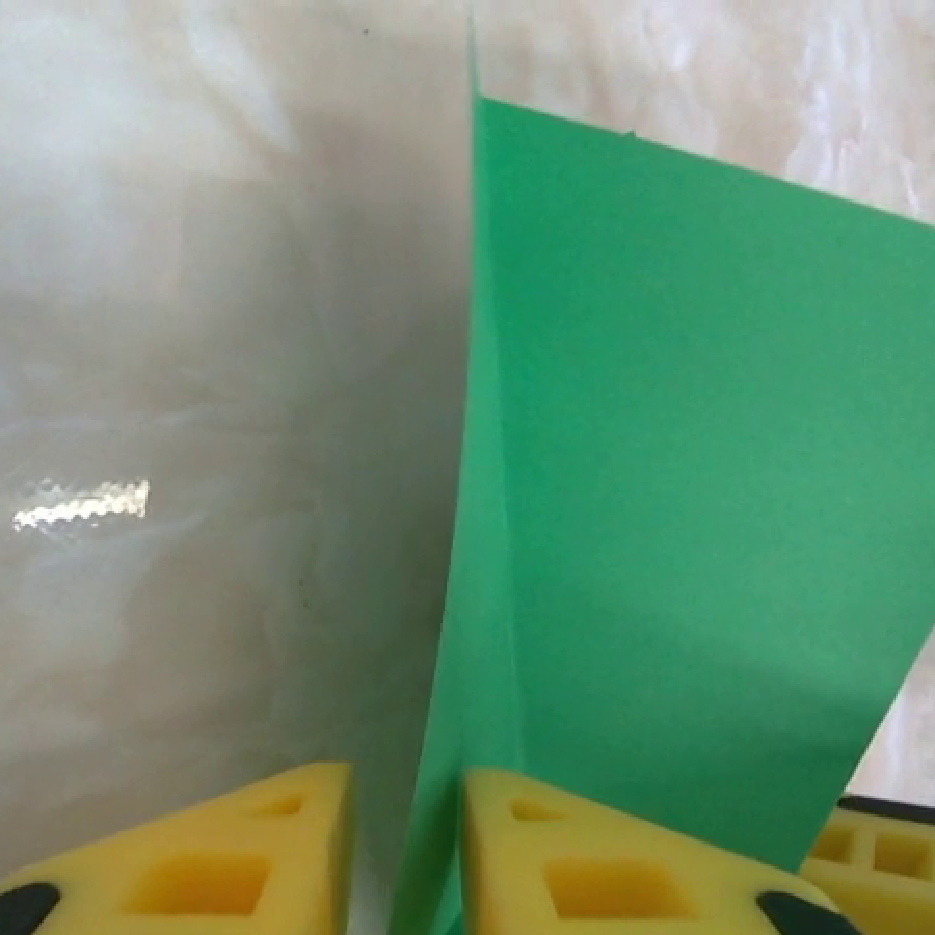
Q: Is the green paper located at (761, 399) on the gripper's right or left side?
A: right
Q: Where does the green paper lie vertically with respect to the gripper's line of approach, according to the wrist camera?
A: up by 1.7 in
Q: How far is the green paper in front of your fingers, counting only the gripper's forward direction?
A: 0.8 in
